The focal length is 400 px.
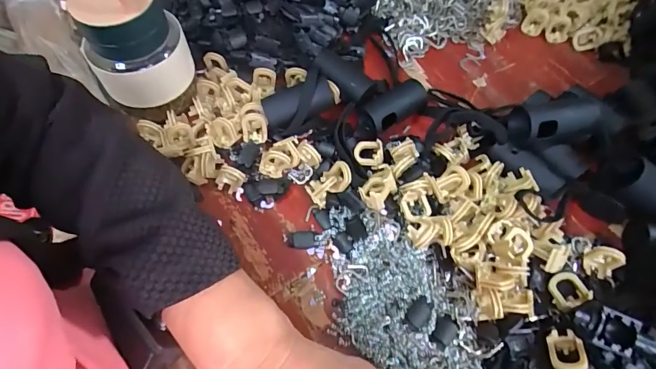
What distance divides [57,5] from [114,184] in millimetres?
325

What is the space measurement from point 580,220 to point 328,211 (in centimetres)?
21.4

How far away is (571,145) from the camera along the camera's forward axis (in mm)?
329

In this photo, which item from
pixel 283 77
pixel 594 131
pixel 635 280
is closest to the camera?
pixel 635 280

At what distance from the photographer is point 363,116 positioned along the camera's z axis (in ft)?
1.189

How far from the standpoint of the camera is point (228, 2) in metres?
0.399

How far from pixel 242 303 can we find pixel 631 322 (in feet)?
0.802

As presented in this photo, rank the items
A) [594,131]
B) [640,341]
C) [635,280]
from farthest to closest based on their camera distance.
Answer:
1. [594,131]
2. [635,280]
3. [640,341]

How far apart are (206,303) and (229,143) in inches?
6.94

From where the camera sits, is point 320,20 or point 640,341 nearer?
point 640,341

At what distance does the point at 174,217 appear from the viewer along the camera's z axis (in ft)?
0.692

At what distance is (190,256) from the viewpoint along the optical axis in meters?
0.206

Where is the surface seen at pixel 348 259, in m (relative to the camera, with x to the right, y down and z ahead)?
(0.016, 0.058, 0.307)

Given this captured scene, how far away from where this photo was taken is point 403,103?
35.9 cm

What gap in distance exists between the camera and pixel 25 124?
19.5 cm

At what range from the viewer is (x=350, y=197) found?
32.4cm

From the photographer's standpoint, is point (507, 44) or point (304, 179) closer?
point (304, 179)

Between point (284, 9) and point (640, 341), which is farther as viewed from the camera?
point (284, 9)

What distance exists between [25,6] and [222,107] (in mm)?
246

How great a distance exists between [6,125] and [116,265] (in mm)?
84

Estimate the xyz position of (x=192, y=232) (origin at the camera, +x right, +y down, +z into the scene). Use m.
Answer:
(-0.073, 0.026, 0.213)

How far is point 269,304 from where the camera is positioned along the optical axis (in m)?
0.223

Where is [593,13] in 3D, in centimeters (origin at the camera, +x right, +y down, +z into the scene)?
(27.5, -17.7, 40.9)
